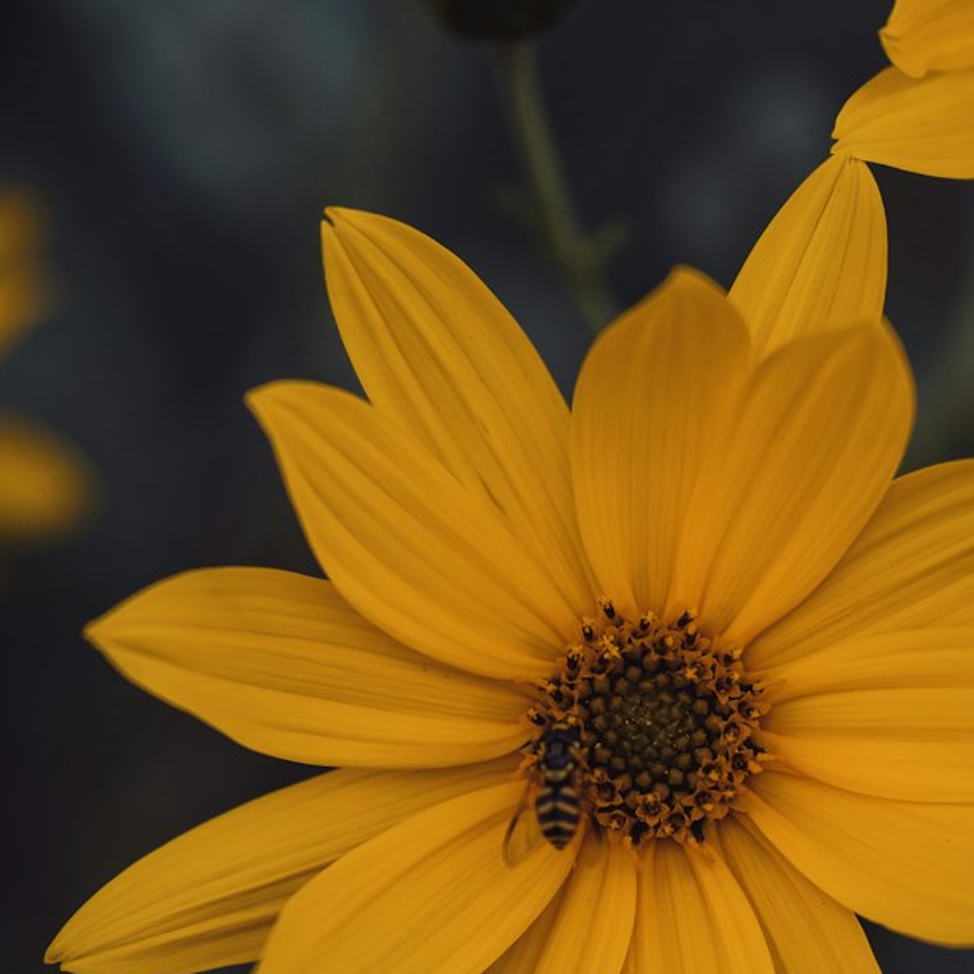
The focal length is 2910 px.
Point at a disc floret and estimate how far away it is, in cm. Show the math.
Pixel: (651, 726)
Opposite edges: (597, 613), (702, 840)
Size in pixels = sqrt((702 - 597)^2 + (840 - 613)^2) = 250 px
Physical size: about 1.6 cm
Distance from the camera = focal length * physical size / size in pixels = 2910 * 1.6 / 250 = 18.6 cm
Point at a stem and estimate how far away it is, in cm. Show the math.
Pixel: (553, 186)
Opposite edges: (506, 43), (597, 328)
Size in pixels = sqrt((597 - 506)^2 + (328 - 43)^2) = 299 px
Physical size: about 2.1 cm
Distance from the camera = focal length * physical size / size in pixels = 2910 * 2.1 / 299 = 20.4 cm
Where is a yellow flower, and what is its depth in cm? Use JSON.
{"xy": [640, 740], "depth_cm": 18.4}
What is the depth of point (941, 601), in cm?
17.8
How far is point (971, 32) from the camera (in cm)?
18.6
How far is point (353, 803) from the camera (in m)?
0.18
